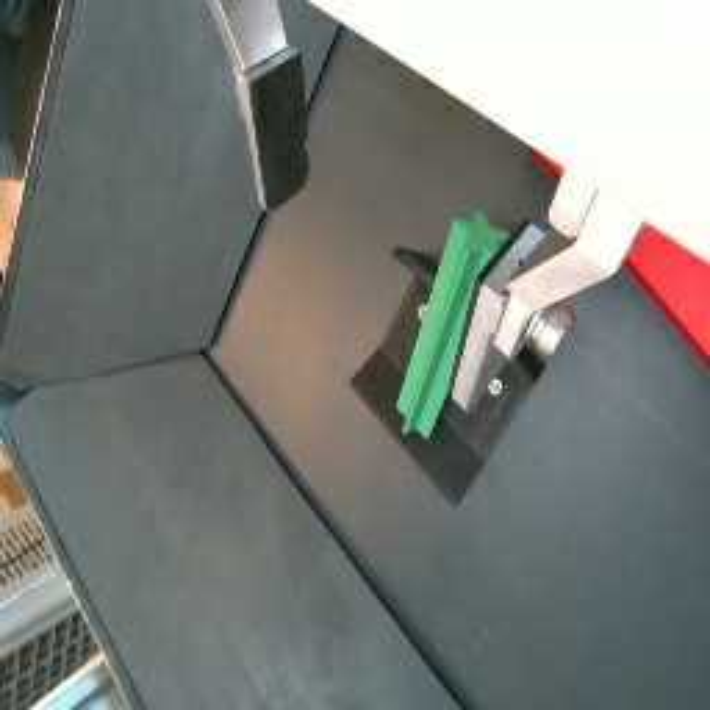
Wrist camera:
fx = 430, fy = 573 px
Compared to pixel column 544, row 420, how much farther from the lens is pixel column 159, row 348? Tell me briefly.
Close to 158 mm.
In this picture, how far from the camera is pixel column 397, row 201? Tell me briefly.
Estimated at 390 mm.
In this picture, how far from the camera is pixel column 483, row 639? Tell me briefly.
380 mm from the camera.
Determine the distance from pixel column 553, row 625 to pixel column 397, row 201. Tell me briefly.
Looks like 299 mm.
Report the point-to-point distance between pixel column 544, row 420 and pixel column 159, row 348. Tell me briefly.
It comes to 410 mm.
which one is more distant pixel column 284, row 603 or pixel column 553, row 625
Tell me briefly.
That's pixel column 284, row 603.
Tell me how far into the scene pixel column 278, row 675 sits, measured from the camera. Tell me briefly.
391 mm or so.
Pixel column 278, row 675 from pixel column 284, row 603, distance? Tell me briefly.
My estimate is 46 mm.
